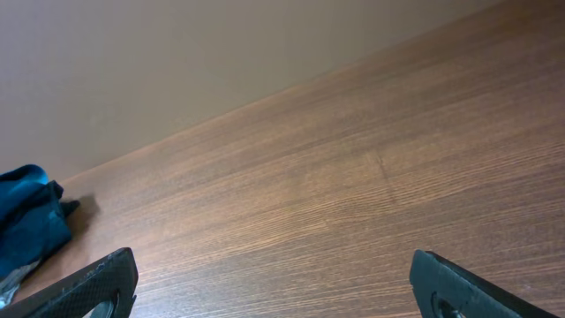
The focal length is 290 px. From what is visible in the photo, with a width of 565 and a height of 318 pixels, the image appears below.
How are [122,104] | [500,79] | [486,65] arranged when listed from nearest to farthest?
[500,79] < [486,65] < [122,104]

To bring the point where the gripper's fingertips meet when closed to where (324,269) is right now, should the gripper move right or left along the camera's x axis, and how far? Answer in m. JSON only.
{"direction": "right", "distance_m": 0.042}

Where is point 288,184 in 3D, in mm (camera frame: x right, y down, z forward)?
(11, 34, 375)

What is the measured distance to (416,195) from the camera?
0.287 meters

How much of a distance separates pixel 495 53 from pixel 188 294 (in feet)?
1.705

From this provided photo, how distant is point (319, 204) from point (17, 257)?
45.2 centimetres

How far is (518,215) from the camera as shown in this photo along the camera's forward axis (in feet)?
0.767

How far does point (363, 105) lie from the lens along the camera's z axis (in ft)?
1.461

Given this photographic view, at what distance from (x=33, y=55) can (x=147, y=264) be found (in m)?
0.484

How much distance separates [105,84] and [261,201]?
44.9 cm

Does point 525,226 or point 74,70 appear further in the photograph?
point 74,70

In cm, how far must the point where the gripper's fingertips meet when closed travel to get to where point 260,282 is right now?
20.7

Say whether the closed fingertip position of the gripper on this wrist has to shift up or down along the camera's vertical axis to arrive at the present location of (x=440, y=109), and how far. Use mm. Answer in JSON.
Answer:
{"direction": "up", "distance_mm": 99}

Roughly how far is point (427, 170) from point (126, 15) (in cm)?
54.8

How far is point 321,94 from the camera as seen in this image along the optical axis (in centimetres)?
52.2

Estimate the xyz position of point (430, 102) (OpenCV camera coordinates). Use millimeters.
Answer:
(205, -75, 386)

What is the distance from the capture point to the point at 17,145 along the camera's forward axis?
26.18 inches

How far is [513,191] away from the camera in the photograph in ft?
0.822

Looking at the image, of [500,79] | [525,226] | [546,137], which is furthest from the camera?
[500,79]

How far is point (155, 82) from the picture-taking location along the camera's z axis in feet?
1.924

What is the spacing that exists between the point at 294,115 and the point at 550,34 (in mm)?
379

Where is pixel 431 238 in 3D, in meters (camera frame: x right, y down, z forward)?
(0.132, 0.070, 0.247)

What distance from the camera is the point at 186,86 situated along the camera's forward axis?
59.5 centimetres

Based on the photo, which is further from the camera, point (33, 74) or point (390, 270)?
point (33, 74)

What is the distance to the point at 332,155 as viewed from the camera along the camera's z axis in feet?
1.264

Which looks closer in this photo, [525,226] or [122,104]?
[525,226]

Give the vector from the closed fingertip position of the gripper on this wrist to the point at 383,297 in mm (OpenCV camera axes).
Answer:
(83, 76, 133)
